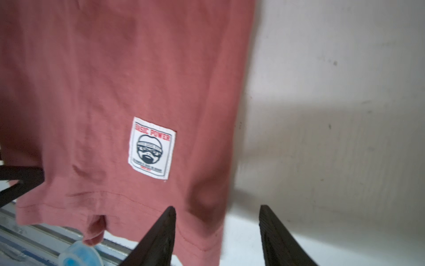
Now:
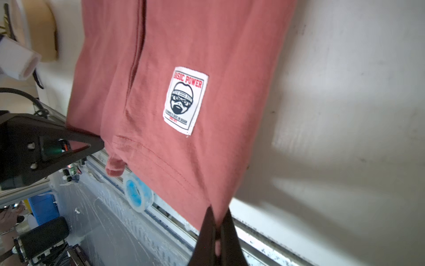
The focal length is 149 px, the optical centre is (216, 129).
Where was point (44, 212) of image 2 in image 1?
out of view
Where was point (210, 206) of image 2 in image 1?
moved
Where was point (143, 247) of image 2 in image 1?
out of view
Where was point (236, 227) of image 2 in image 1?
out of view
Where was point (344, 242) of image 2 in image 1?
out of view
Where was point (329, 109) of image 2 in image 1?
[264, 184]
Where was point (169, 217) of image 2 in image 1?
out of view
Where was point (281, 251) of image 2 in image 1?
out of view
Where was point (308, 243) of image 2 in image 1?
out of view
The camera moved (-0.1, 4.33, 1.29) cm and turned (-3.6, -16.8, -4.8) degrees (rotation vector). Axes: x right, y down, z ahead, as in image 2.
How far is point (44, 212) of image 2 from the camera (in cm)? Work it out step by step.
Match in image 1: out of view, so can't triangulate
Depth by eye: about 56.1 cm
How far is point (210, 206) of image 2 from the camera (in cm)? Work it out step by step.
Match in image 1: it moved, so can't triangulate
Depth by eye: about 9.0 cm
